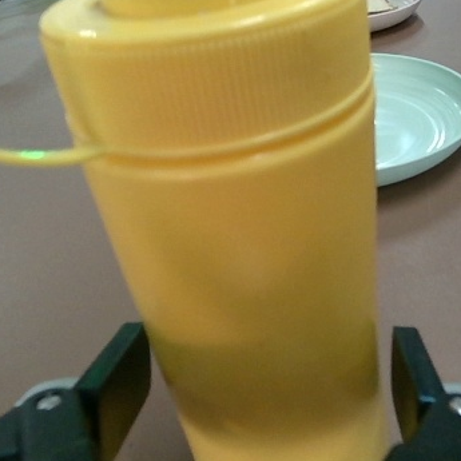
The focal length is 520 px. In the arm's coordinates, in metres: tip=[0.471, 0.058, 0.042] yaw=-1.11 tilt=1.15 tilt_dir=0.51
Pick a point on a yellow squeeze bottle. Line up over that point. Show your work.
Yellow squeeze bottle: at (211, 63)
Spot straight below the gripper: (293, 436)
Error right in the picture: about 0.009 m (measured parallel to the ground, though from here the point appears left of the landing spot)
Error up in the picture: about -0.039 m (measured parallel to the ground, though from here the point appears above the landing spot)
Picture right, in the arm's axes = (cos(yaw), sin(yaw)) = (cos(-1.11), sin(-1.11)) = (0.445, -0.896)
Picture up, in the arm's axes = (-sin(yaw), cos(yaw)) = (0.896, 0.445)
Move = error right * picture right + error up * picture up = 0.009 * (0.445, -0.896) + (-0.039) * (0.896, 0.445) = (-0.031, -0.025) m
New position = tip + move = (0.471, 0.058) + (-0.031, -0.025) = (0.440, 0.033) m
Length of the move = sqrt((-0.031)^2 + (-0.025)^2) = 0.040 m
Lined up to begin with (within 0.02 m)? 0.040 >= 0.02, so no
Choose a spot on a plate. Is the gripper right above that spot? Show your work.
Plate: at (428, 103)
Spot straight below the gripper: (293, 436)
Error right in the picture: about 0.101 m
Error up in the picture: about 0.249 m
Picture right, in the arm's axes = (cos(yaw), sin(yaw)) = (cos(-1.11), sin(-1.11)) = (0.445, -0.896)
Picture up, in the arm's axes = (-sin(yaw), cos(yaw)) = (0.896, 0.445)
Move = error right * picture right + error up * picture up = 0.101 * (0.445, -0.896) + 0.249 * (0.896, 0.445) = (0.268, 0.020) m
New position = tip + move = (0.471, 0.058) + (0.268, 0.020) = (0.739, 0.078) m
Length of the move = sqrt(0.268^2 + 0.020^2) = 0.269 m
Lined up (within 0.02 m)? 0.269 >= 0.02, so no
